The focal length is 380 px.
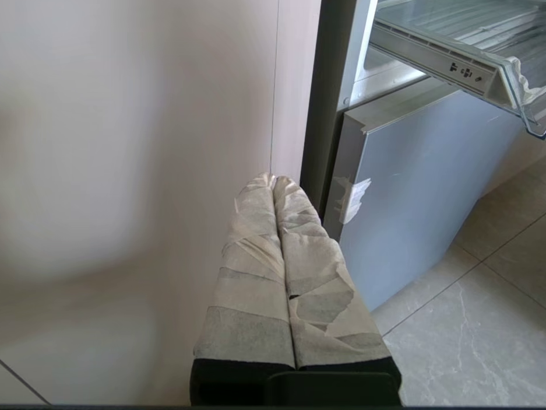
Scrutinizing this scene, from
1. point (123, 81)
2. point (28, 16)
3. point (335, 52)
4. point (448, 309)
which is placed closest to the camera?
point (28, 16)

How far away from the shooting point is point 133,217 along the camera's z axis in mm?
480

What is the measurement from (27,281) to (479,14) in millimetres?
846

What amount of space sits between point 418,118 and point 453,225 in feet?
2.109

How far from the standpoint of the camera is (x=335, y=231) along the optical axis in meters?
0.710

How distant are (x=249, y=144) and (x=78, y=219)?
24.4 centimetres

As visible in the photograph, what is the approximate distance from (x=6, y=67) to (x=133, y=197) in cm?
20.0

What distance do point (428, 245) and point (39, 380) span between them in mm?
979

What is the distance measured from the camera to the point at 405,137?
62.7 centimetres

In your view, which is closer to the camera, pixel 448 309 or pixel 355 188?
pixel 355 188

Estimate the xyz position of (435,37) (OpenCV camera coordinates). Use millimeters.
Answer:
(205, -213, 509)

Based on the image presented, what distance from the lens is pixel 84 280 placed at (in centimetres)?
49.0

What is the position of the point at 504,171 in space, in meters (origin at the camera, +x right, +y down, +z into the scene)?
(0.860, -0.124, 1.514)

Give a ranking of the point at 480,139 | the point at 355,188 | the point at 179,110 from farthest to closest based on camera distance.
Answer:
the point at 480,139
the point at 355,188
the point at 179,110

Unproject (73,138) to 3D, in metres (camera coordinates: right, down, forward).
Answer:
(-0.199, -0.067, 0.368)

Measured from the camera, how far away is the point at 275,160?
23.60 inches

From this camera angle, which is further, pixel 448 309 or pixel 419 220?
pixel 448 309

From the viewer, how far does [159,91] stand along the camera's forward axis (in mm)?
399

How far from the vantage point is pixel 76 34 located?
316mm

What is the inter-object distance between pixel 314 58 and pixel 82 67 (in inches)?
11.99

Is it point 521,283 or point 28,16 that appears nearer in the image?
point 28,16

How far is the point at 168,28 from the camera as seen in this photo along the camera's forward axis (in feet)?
1.197

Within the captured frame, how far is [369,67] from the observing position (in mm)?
584
